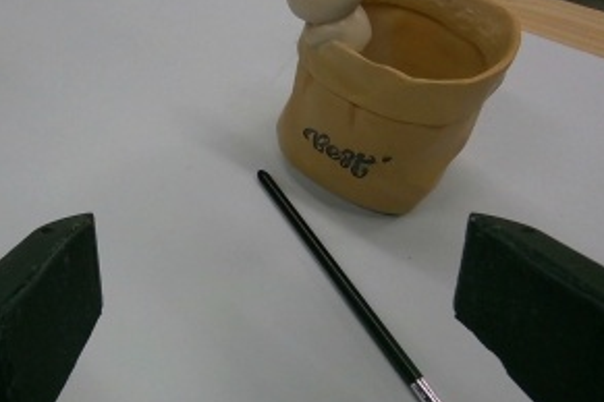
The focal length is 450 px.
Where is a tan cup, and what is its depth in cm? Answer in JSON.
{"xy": [382, 104], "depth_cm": 15.8}
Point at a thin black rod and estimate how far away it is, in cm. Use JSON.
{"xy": [405, 367], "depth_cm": 16.4}
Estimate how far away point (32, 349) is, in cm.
7.0
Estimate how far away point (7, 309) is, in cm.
6.4
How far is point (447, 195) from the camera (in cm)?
21.3
